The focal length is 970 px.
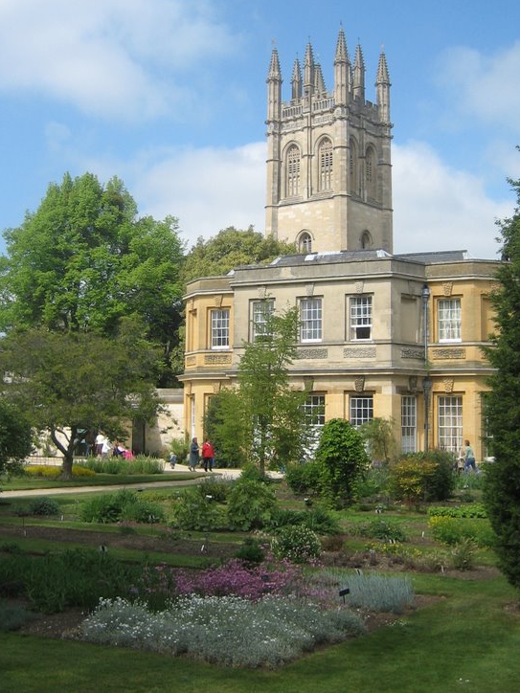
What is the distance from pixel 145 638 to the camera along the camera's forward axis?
9.74 m

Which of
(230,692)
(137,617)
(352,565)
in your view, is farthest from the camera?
(352,565)

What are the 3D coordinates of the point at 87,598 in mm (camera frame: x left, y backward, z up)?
(1963, -11131, -2865)

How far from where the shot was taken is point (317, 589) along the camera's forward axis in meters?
12.0

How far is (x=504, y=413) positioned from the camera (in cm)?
1186

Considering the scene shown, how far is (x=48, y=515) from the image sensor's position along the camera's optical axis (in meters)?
22.3

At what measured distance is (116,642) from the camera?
32.4 ft

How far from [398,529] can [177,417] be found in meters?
33.9

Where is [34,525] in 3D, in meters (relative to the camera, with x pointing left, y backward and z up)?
(4.61, -19.93, -3.65)

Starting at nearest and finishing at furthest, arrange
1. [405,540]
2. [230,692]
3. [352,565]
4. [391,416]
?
[230,692]
[352,565]
[405,540]
[391,416]

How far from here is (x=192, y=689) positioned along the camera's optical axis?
27.6 feet

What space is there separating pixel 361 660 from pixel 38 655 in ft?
10.2

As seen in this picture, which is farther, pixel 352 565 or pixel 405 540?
pixel 405 540

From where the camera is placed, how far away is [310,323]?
133ft

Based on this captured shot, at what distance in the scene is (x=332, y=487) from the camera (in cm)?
2632

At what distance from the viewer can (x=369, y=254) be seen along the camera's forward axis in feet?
139

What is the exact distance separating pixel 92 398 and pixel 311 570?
20542 mm

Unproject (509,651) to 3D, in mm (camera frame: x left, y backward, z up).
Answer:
(-2556, -10178, -3115)

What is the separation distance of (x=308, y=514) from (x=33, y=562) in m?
7.45

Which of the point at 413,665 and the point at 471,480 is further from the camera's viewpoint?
the point at 471,480

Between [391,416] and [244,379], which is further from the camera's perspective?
[391,416]

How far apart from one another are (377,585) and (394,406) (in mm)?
26816

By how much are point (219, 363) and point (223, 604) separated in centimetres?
3323
